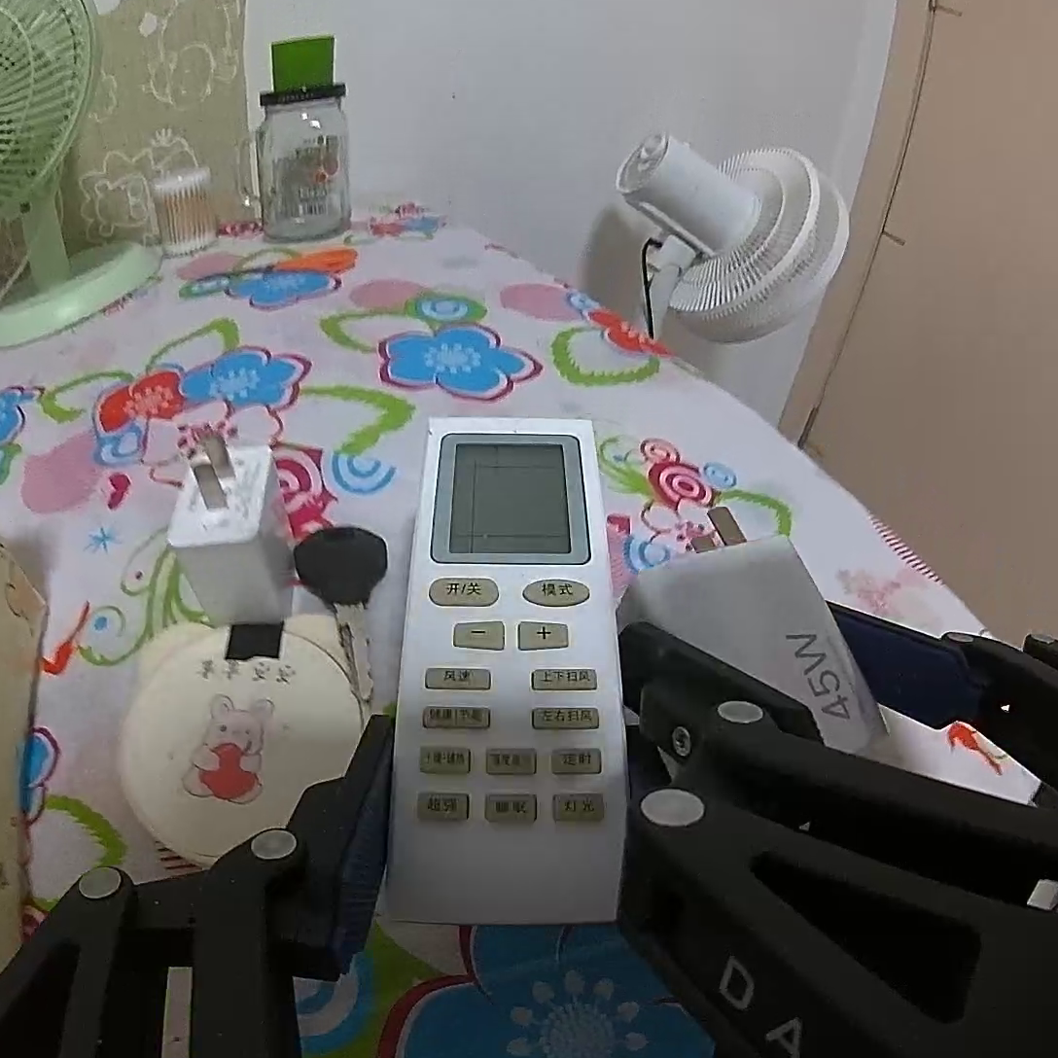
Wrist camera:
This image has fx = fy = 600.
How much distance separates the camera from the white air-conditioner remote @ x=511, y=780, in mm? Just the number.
104
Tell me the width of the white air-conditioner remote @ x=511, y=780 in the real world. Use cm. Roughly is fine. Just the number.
4
